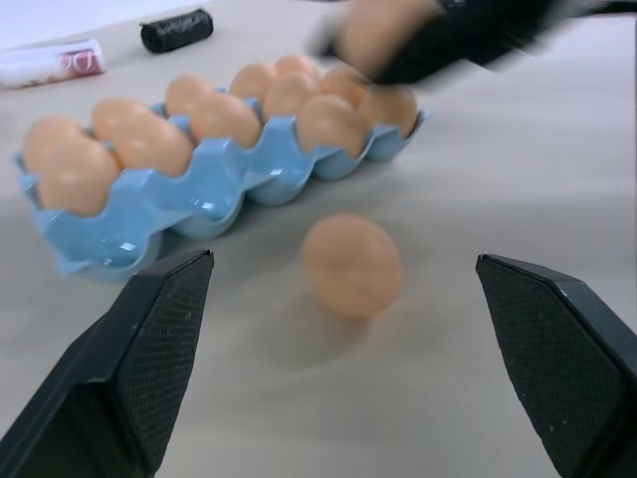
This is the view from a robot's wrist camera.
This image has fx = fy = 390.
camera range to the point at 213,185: 22.0cm
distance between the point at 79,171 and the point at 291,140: 11.5cm
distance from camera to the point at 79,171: 20.0cm
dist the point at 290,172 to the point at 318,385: 12.9cm
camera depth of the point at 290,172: 23.4cm
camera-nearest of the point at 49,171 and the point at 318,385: the point at 318,385
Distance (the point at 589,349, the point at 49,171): 23.1cm
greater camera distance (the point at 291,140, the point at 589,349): the point at 291,140
